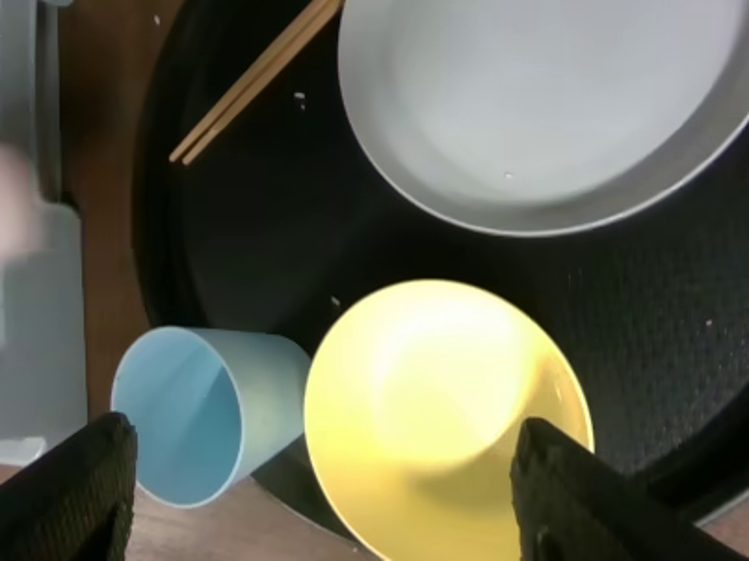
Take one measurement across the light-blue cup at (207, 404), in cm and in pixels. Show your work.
Physical size: about 7.3 cm
Edges: (197, 505), (215, 330)
Apparent size = sqrt((215 - 197)^2 + (505 - 330)^2) = 176 px
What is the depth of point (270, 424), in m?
0.263
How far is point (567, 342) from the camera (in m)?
0.264
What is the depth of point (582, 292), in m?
0.262
